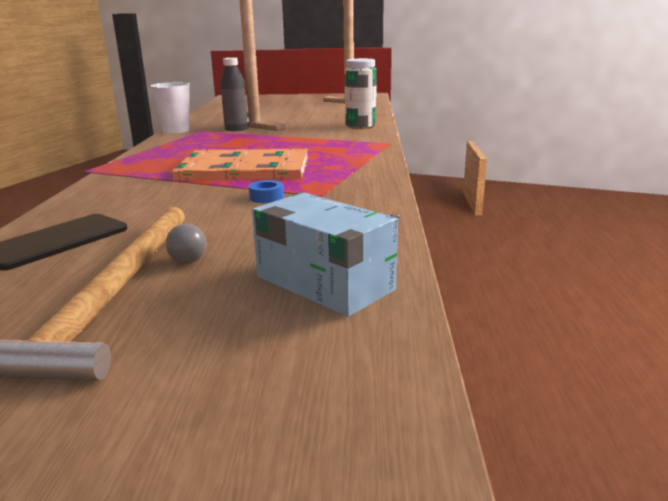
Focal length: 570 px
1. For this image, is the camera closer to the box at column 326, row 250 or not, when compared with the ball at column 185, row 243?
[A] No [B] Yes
[B] Yes
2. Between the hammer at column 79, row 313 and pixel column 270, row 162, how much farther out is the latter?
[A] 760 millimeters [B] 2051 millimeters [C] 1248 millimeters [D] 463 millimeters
[D] 463 millimeters
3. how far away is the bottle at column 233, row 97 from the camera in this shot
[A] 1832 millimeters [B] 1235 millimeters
[B] 1235 millimeters
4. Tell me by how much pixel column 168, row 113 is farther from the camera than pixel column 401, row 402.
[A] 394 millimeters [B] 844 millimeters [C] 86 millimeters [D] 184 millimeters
[B] 844 millimeters
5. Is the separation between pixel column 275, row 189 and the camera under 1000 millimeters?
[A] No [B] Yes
[B] Yes
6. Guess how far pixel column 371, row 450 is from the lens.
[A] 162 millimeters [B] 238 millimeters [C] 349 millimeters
[C] 349 millimeters
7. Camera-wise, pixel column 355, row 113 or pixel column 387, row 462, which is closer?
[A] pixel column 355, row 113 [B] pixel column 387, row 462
[B] pixel column 387, row 462
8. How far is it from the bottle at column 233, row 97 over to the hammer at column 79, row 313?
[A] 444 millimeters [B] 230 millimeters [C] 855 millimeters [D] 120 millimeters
[C] 855 millimeters
